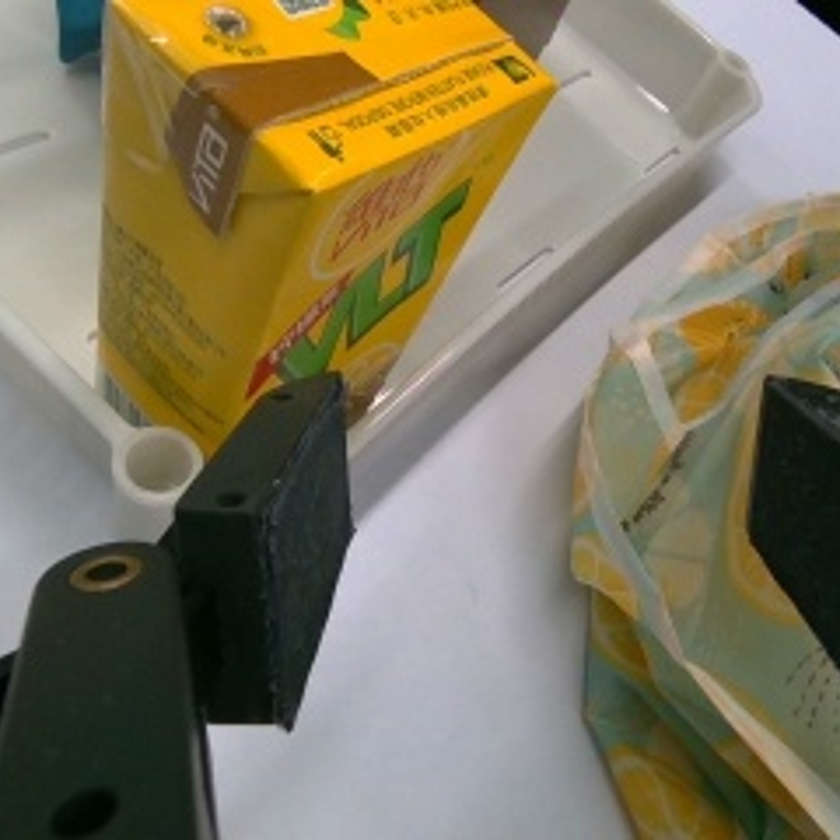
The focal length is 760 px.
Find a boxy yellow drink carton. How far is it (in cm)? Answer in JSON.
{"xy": [320, 120], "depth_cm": 10.7}
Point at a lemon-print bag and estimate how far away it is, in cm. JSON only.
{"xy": [715, 694], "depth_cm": 16.1}
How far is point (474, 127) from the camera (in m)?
0.125
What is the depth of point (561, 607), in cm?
20.9
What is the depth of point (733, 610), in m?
0.171
